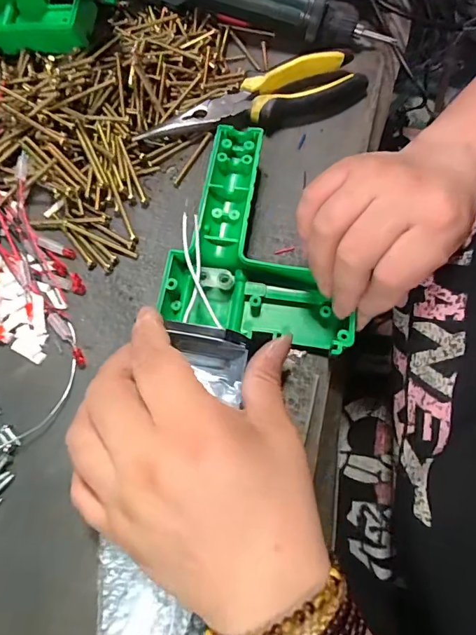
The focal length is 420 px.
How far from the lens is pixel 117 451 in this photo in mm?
187

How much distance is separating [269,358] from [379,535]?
0.138m

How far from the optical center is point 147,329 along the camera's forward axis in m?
0.208

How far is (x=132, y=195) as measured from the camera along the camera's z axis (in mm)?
299

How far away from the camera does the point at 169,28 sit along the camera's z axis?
1.131 ft

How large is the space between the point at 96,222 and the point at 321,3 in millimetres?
267

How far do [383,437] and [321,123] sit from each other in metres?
0.243

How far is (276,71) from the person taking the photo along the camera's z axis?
318mm

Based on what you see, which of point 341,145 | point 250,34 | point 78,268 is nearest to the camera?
point 78,268

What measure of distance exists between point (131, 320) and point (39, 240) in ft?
0.289

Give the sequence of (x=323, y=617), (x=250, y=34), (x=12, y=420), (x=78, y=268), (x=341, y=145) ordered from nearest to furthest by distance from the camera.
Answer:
(x=323, y=617)
(x=12, y=420)
(x=78, y=268)
(x=341, y=145)
(x=250, y=34)

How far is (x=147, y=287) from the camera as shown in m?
0.288

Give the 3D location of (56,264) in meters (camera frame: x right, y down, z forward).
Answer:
(-0.124, -0.037, 0.291)

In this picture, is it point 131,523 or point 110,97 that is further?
point 110,97

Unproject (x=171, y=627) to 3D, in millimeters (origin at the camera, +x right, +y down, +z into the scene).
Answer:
(-30, 138, 215)

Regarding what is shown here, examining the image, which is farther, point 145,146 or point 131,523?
point 145,146

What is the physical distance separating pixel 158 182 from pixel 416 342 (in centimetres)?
20.7

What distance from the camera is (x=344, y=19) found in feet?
1.101

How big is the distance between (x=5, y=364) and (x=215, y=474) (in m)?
0.169

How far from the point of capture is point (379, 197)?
21.0 cm

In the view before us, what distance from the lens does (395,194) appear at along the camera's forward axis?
0.680 ft

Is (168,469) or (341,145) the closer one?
(168,469)

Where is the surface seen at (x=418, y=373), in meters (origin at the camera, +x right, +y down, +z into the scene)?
(0.099, 0.030, 0.236)
